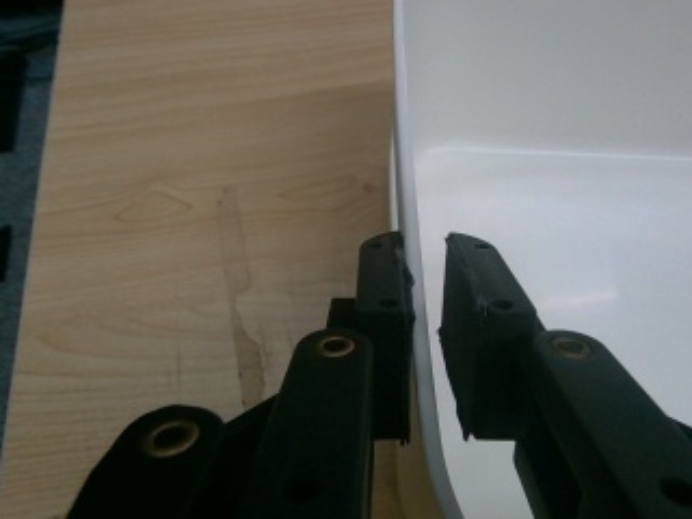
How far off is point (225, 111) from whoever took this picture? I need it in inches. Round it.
The depth is 10 in.

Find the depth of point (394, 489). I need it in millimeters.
Looks like 150 mm.

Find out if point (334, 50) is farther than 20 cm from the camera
yes

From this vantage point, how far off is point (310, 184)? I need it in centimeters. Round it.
It's 22 cm away.

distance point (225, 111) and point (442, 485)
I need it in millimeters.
approx 216 mm

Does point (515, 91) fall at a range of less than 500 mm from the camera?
yes

